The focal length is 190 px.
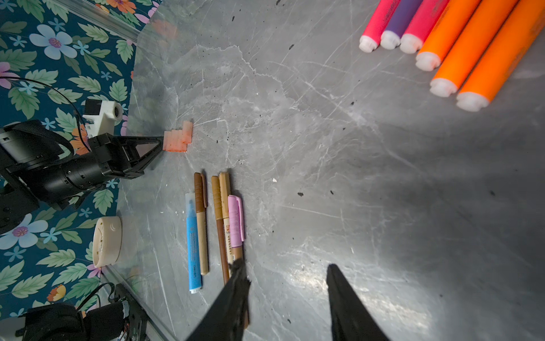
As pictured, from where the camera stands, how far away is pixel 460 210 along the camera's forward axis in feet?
0.387

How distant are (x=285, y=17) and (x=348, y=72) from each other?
0.393ft

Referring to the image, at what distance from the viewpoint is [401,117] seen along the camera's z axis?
143mm

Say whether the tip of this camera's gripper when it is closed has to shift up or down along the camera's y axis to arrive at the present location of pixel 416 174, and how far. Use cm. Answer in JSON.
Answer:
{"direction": "up", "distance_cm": 4.5}

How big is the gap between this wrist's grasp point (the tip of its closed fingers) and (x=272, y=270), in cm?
11.8

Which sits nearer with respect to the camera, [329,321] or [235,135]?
[329,321]

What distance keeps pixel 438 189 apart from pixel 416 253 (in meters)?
0.043

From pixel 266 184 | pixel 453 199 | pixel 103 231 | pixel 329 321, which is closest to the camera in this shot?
pixel 329 321

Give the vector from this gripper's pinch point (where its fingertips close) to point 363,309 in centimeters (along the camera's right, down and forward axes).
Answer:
(2.6, -0.7, -3.4)

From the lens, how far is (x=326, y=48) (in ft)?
0.625

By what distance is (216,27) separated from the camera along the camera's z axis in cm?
33.3

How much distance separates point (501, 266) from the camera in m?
0.105

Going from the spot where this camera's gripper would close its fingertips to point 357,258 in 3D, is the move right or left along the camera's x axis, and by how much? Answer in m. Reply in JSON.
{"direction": "right", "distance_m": 0.060}

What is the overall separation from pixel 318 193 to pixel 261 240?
0.086 m

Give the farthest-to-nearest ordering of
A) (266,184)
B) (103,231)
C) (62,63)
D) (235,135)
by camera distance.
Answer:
(62,63) → (103,231) → (235,135) → (266,184)

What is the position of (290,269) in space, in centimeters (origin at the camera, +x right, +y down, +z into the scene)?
(0.9, 9.5, 18.8)

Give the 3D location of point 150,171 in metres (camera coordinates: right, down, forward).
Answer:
(-0.313, 0.012, 0.457)

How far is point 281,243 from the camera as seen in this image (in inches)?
7.75

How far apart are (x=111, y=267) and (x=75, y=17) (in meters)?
0.704

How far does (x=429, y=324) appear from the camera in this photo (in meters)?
0.121

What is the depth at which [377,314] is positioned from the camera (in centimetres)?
13.9

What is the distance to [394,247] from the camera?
137mm

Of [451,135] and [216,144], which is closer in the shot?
[451,135]

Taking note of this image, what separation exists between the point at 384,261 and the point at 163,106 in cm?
50.6

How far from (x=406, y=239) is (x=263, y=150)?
15.7 centimetres

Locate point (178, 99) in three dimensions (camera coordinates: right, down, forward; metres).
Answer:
(-0.213, -0.129, 0.397)

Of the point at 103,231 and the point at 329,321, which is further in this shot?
the point at 103,231
